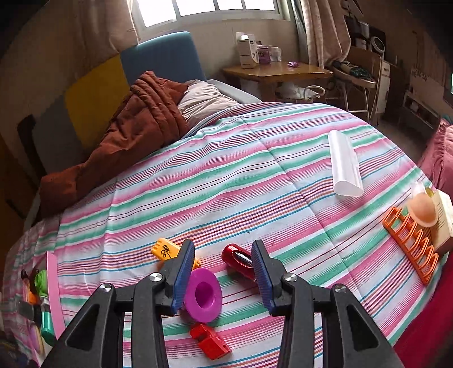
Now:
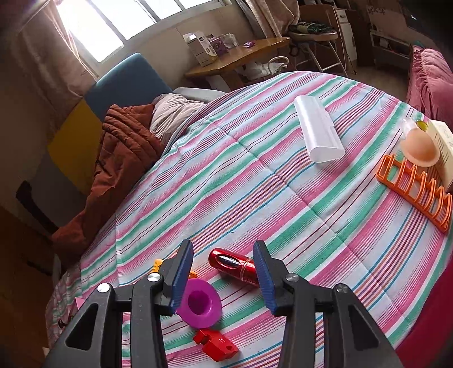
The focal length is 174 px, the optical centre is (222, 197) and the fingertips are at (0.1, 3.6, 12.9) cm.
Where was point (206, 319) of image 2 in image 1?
[207, 313]
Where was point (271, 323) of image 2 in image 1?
[269, 329]
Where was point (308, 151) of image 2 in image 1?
[333, 182]
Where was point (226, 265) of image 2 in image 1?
[241, 262]
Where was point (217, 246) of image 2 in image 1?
[232, 242]
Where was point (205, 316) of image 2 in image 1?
[207, 310]
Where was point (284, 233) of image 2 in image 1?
[298, 247]
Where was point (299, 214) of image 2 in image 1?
[314, 234]
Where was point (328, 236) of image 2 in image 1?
[335, 260]
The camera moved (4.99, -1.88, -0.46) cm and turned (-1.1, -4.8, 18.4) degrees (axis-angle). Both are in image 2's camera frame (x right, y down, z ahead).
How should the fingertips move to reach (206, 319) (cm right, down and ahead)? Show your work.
Same point in image 1: (207, 313)
Lens distortion: too large to triangulate
Estimated depth ≈ 14.9 cm
Right of the camera ≈ -1.7 cm
Down from the camera ≈ 12.8 cm
From the fingertips = (right, down, depth) - fingertips = (-1.7, 12.8, 14.9) - (0.1, 3.6, 12.9) = (-1.8, 9.2, 2.0) cm
Would closing now pinch that exact spot? no
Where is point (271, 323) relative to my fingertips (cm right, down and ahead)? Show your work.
Same point in image 1: (269, 329)
Lens distortion: too large to triangulate
Estimated depth ≈ 13.6 cm
Right of the camera ≈ 4.9 cm
Down from the camera ≈ 12.7 cm
From the fingertips = (right, down, depth) - fingertips = (4.9, 12.7, 13.6) - (0.1, 3.6, 12.9) = (4.8, 9.1, 0.7) cm
Would closing now pinch that exact spot? no
